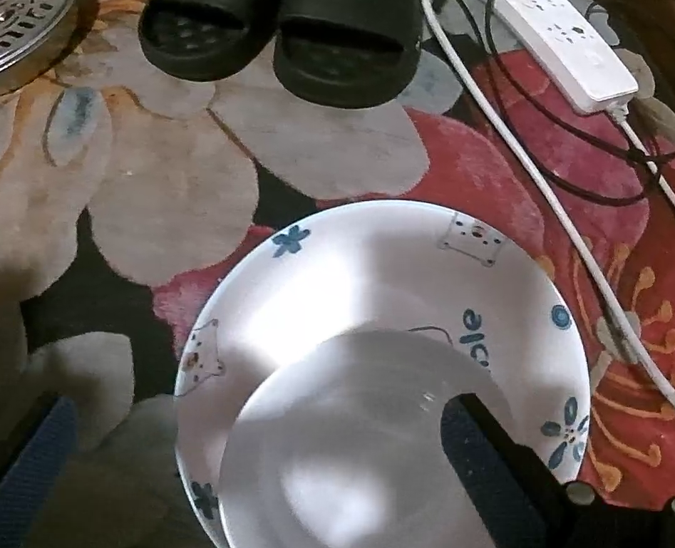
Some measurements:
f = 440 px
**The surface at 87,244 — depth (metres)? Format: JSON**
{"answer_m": 0.235}

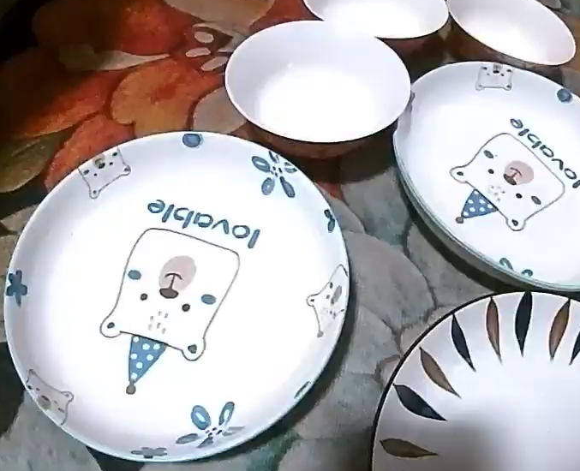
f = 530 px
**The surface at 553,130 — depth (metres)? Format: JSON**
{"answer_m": 0.364}

